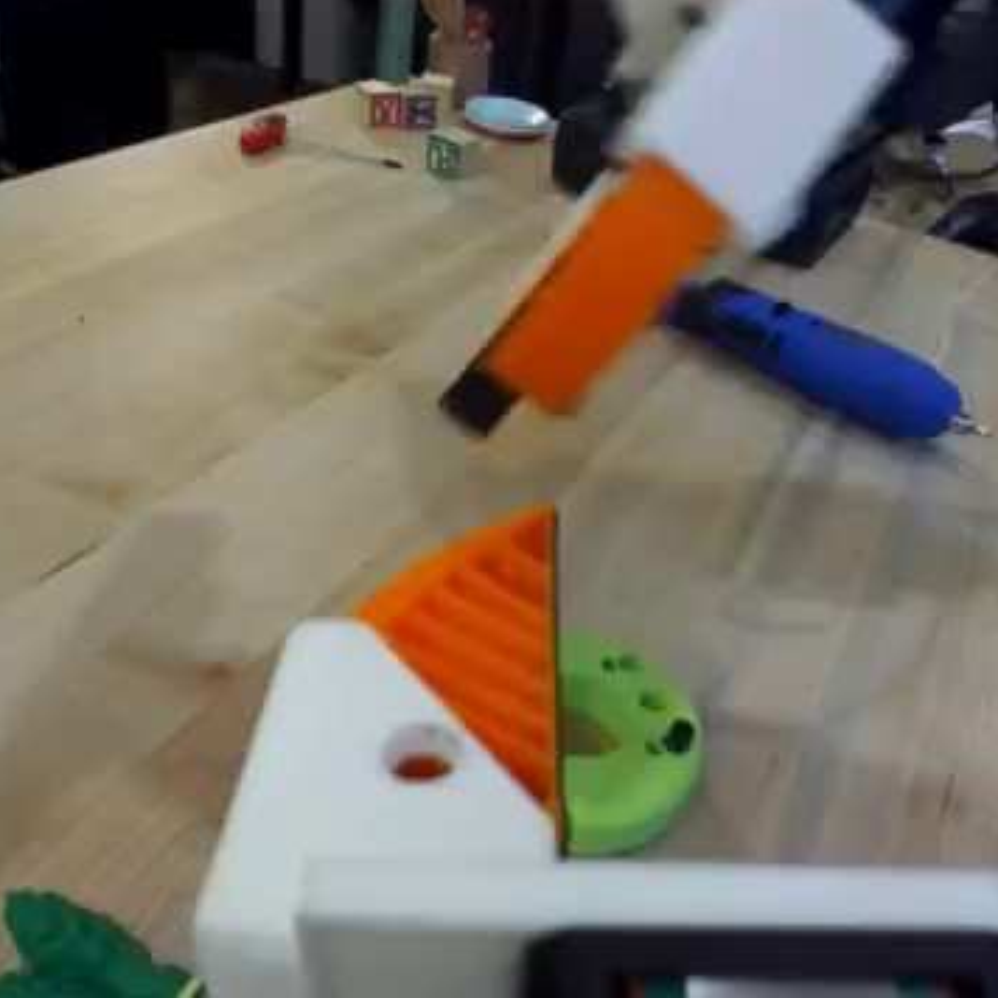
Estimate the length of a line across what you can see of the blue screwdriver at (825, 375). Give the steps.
True span ~ 4.6 cm
Opposite edges: (815, 401), (846, 329)
Span in the image = sqrt((846 - 815)**2 + (401 - 329)**2) = 78 px
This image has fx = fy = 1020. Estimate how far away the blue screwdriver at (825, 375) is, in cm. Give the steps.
Depth = focal length * true span / span in the image = 1020 * 4.6 / 78 = 60.2 cm
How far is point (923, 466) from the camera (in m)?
0.585
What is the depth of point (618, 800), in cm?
33.3
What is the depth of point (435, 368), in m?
0.576
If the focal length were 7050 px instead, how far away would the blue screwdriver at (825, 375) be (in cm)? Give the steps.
Depth = focal length * true span / span in the image = 7050 * 4.6 / 78 = 415.8 cm
